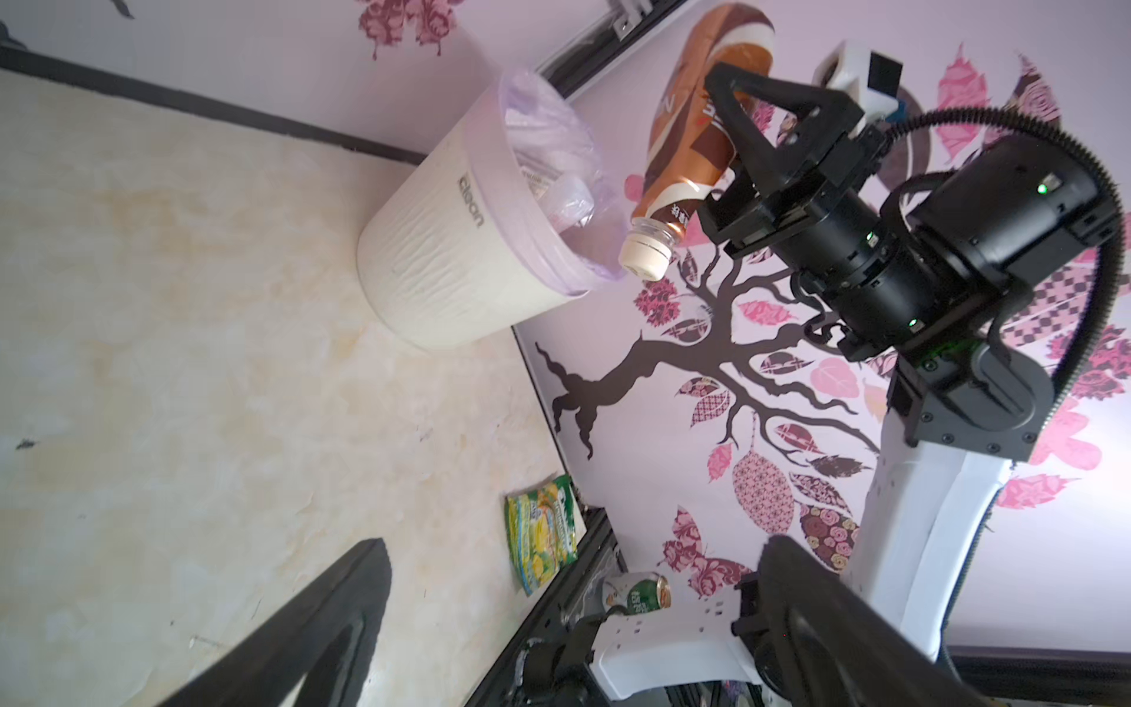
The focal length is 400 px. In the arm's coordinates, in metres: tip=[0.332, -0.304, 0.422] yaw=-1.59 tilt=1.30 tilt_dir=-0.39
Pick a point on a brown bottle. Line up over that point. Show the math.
Brown bottle: at (679, 140)
Spot straight below the gripper: (127, 633)
Error right in the image: about 0.067 m
Error up in the image: about 0.237 m
Image right, in the arm's axes = (cos(yaw), sin(yaw)) = (cos(-1.59), sin(-1.59)) = (-0.019, -1.000)
Image up, in the arm's axes = (-sin(yaw), cos(yaw)) = (1.000, -0.019)
Move = error right * image right + error up * image up = 0.067 * (-0.019, -1.000) + 0.237 * (1.000, -0.019) = (0.236, -0.072) m
New position = tip + move = (0.332, -0.304) + (0.236, -0.072) = (0.568, -0.376) m
Length of the move = sqrt(0.236^2 + (-0.072)^2) = 0.247 m
Lined up already (within 0.02 m)? 0.247 >= 0.02, so no
